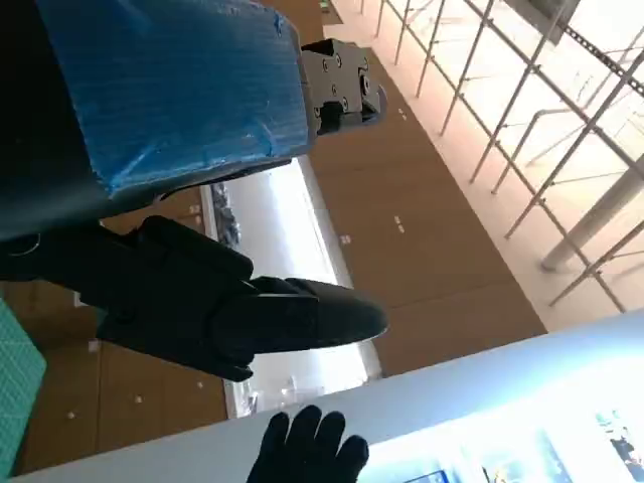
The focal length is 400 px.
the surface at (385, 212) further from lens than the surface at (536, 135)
no

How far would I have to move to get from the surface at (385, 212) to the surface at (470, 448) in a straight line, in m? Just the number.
1.40

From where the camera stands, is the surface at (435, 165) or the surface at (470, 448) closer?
surface at (470, 448)

